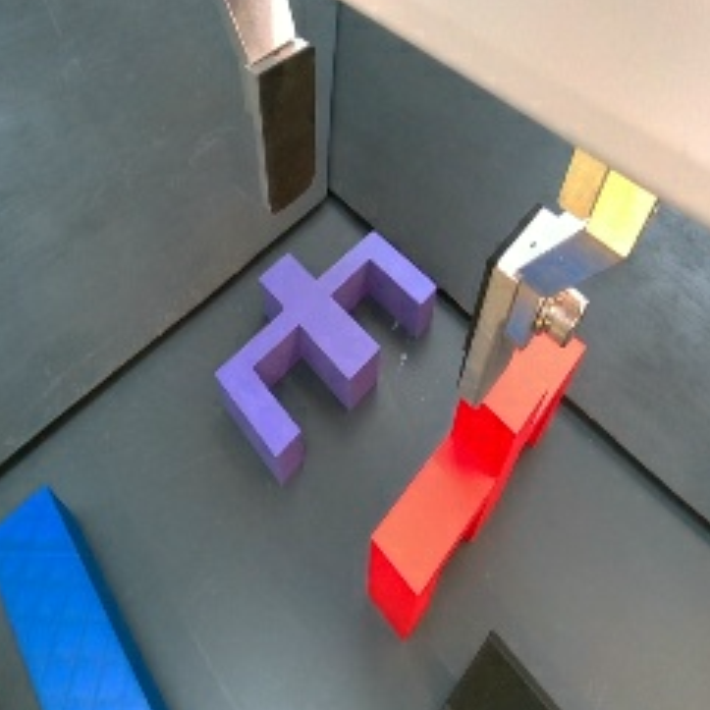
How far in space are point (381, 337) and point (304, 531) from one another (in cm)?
13.0

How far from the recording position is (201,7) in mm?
362

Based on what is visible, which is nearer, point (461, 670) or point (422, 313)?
point (461, 670)

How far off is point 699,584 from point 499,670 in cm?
14.6

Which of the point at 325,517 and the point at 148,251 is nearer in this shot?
the point at 325,517

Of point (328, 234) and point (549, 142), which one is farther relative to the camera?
point (328, 234)

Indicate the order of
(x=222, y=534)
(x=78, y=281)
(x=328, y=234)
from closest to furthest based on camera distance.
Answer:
(x=222, y=534) < (x=78, y=281) < (x=328, y=234)

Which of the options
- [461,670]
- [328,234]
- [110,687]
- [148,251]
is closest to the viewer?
[110,687]

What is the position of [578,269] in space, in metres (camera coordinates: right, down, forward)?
(0.050, -0.014, 0.103)

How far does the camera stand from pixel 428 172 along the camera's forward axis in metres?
0.382

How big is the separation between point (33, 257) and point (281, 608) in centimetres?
24.0

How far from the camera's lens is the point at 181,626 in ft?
0.860

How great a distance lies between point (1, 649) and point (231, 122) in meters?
0.314

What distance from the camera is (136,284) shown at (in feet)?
1.125

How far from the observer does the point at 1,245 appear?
0.295 meters

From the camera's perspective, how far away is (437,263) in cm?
38.5

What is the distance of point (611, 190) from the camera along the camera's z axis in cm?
9.3

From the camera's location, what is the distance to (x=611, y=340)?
315 mm

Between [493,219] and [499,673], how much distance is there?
9.34 inches

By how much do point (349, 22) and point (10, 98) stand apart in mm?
263

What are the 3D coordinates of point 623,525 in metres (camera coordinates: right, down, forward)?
(0.171, 0.082, 0.294)

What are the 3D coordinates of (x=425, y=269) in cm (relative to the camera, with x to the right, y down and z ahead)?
(6.0, -5.4, 39.2)

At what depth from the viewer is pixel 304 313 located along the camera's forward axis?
0.334 m
